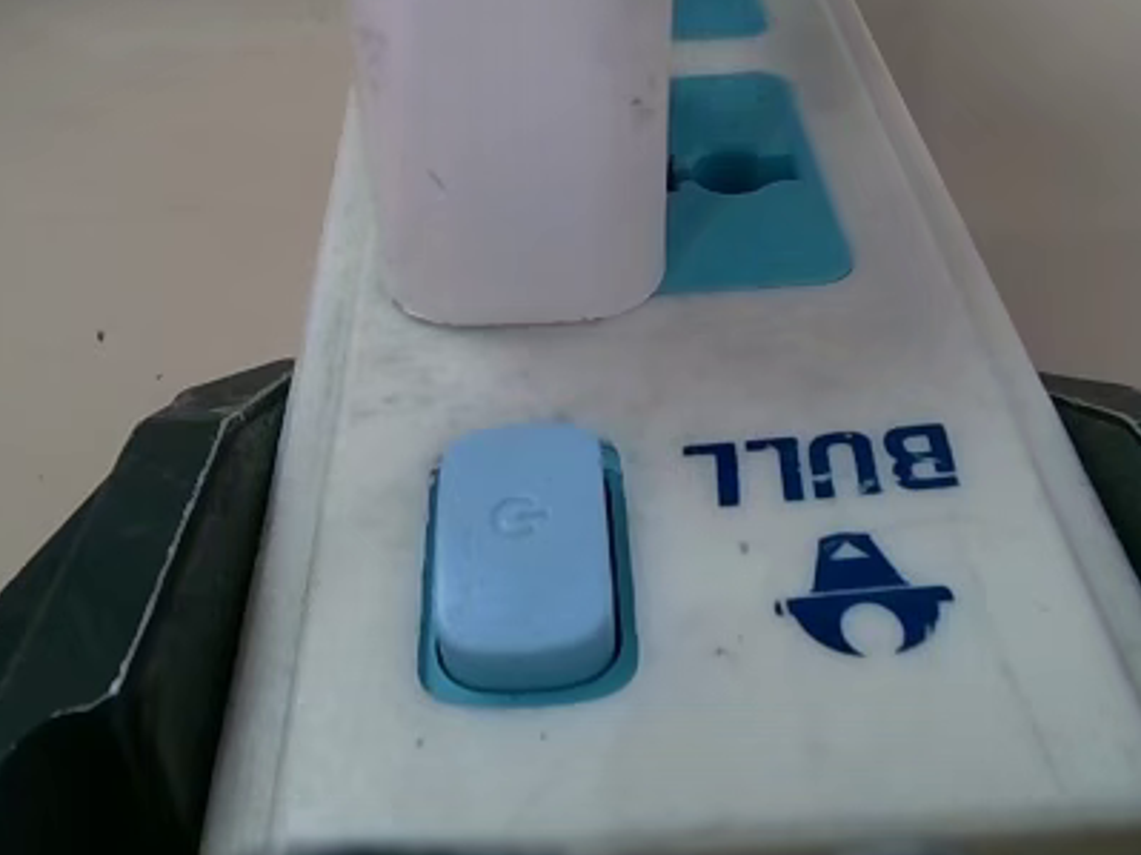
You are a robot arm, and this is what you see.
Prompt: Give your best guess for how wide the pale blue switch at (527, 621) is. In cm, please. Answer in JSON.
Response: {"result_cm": 1.1}

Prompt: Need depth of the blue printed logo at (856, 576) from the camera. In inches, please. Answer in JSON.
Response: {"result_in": 2.8}

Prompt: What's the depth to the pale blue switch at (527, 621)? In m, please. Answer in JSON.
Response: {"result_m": 0.066}

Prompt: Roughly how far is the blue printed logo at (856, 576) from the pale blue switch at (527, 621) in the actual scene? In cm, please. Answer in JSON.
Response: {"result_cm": 2.1}

